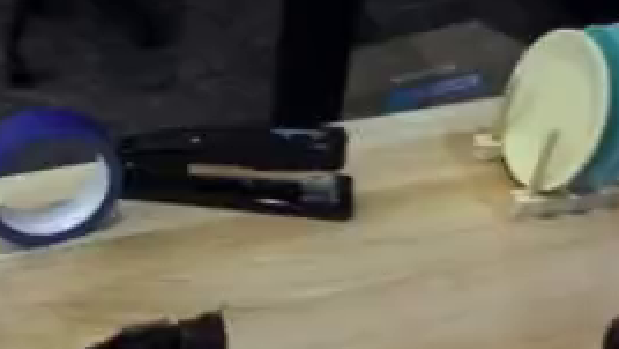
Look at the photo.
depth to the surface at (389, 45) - 230.5 cm
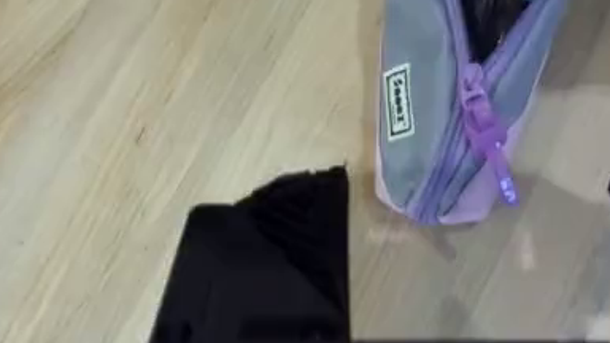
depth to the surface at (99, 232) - 38.5 cm
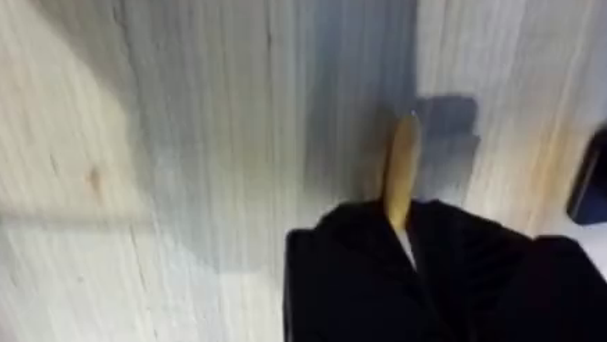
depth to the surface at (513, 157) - 21.1 cm
